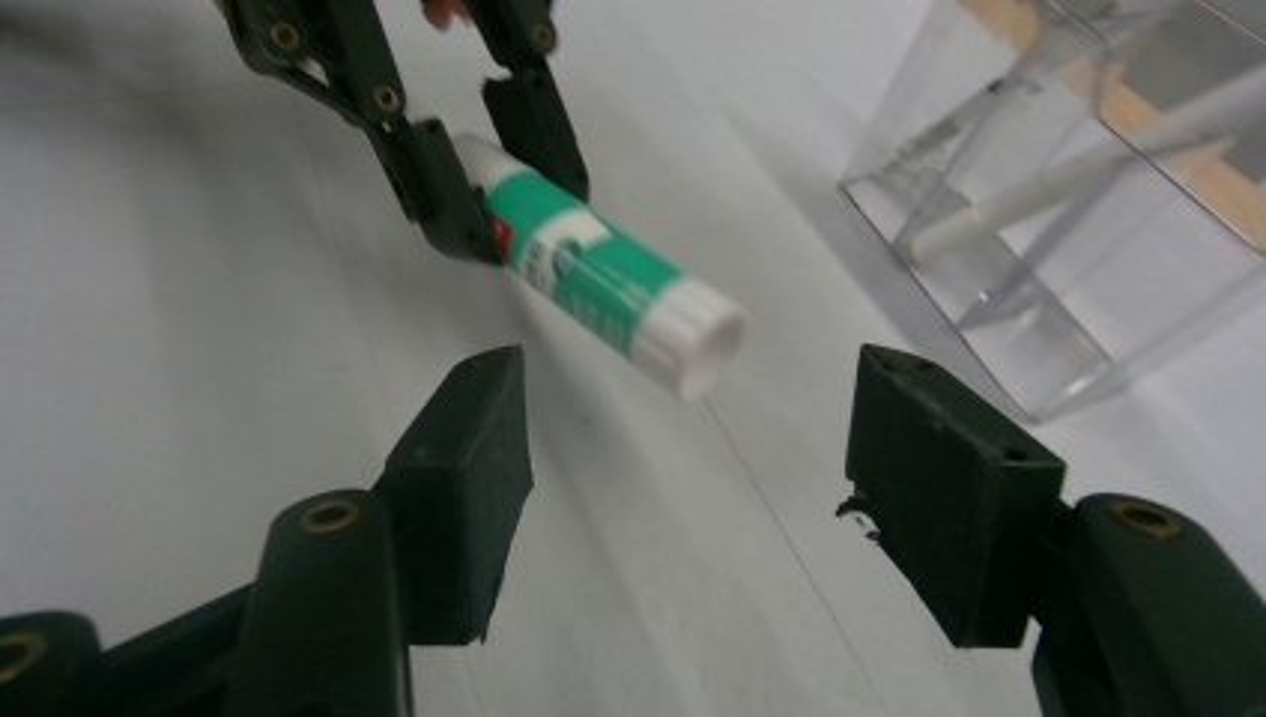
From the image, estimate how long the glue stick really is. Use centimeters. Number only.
7.2
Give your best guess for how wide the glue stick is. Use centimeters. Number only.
2.3
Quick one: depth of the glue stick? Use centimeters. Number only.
14.9
